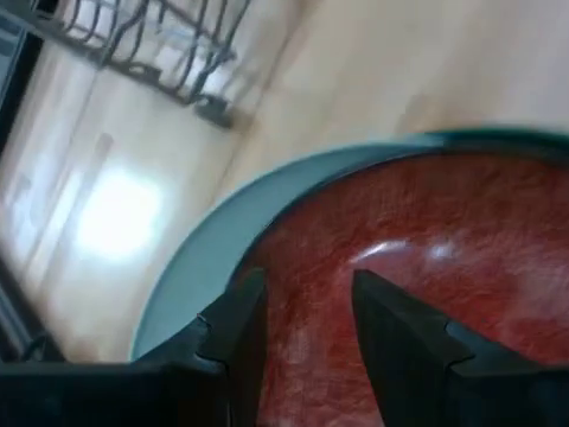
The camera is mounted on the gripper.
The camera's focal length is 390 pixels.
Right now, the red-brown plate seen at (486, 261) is 9.0 cm from the gripper tips.
